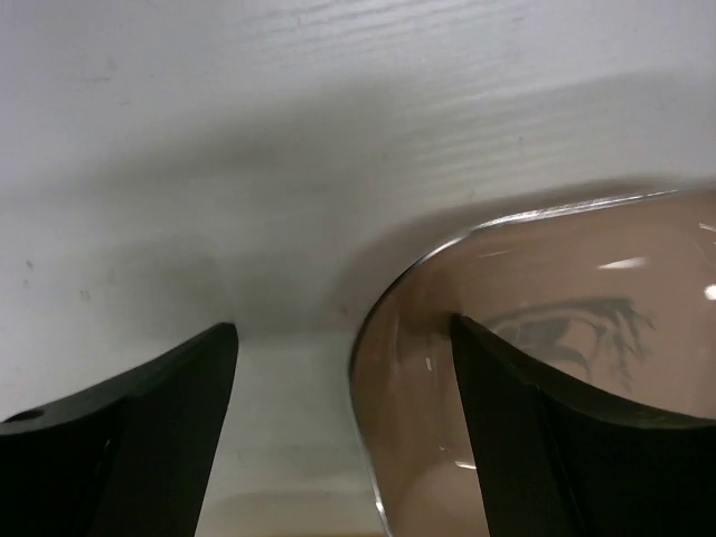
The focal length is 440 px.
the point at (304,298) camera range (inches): 5.8
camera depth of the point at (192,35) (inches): 4.5
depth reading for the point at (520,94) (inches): 4.8
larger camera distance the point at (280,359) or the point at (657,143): point at (280,359)
